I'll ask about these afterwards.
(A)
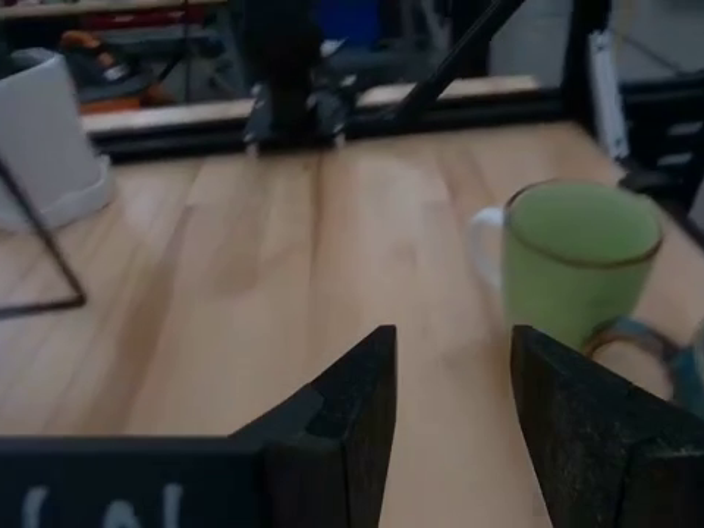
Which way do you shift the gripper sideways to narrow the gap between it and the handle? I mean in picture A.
right
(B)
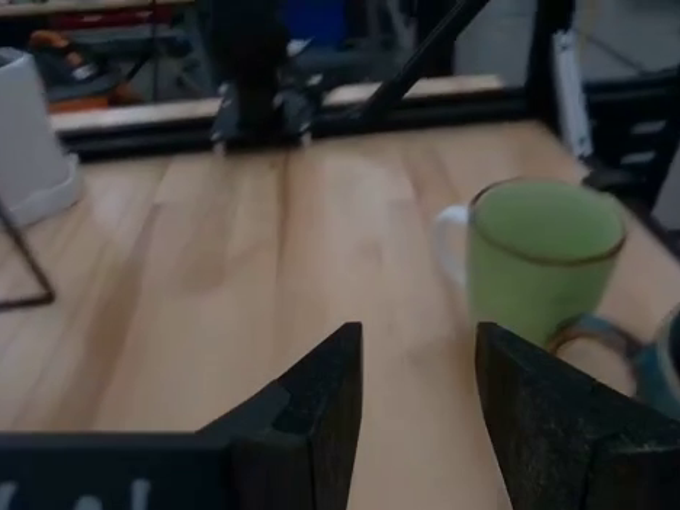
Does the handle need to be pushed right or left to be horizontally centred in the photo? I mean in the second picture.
left
